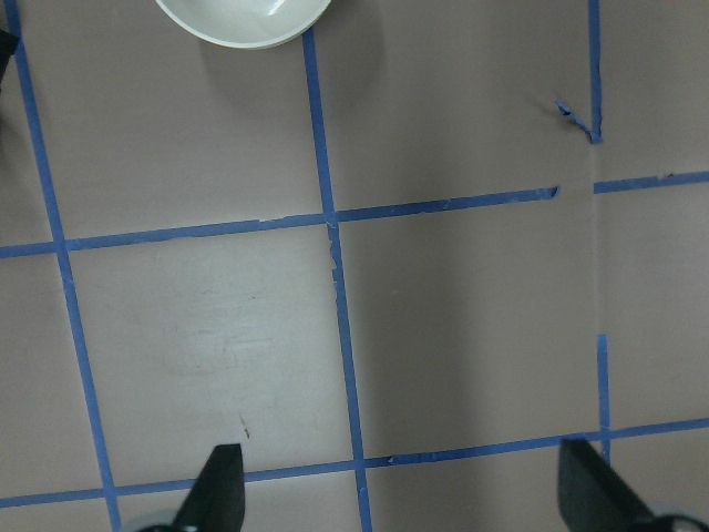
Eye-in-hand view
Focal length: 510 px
[request] The surface at (61, 253) and the surface at (10, 249): distance?
[reply] A straight line from the surface at (61, 253) to the surface at (10, 249) would be 1.7 in long.
[request] How far is the surface at (629, 350) from where the picture was taken?
[reply] The distance between the lens and the surface at (629, 350) is 19.1 in.
[request] What's the depth to the surface at (168, 337)?
[reply] From the lens, the surface at (168, 337) is about 18.5 in away.
